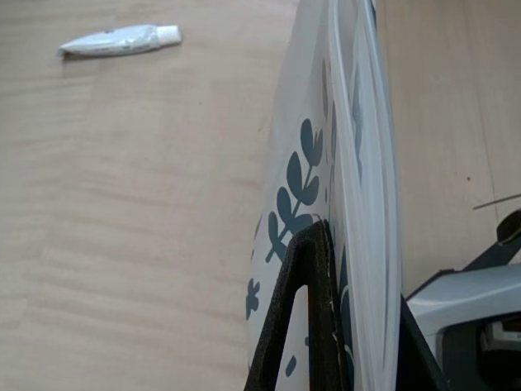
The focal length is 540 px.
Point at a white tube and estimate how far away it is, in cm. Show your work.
Pixel: (134, 39)
Opposite edges: (59, 50), (180, 33)
Size in pixels = sqrt((180 - 59)^2 + (50 - 33)^2) = 122 px
Real size ≈ 7.4 cm
Distance from the camera = focal length * real size / size in pixels = 540 * 7.4 / 122 = 32.8 cm
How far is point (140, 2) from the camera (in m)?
0.341
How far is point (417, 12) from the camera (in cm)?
137.9
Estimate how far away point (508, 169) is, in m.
1.161
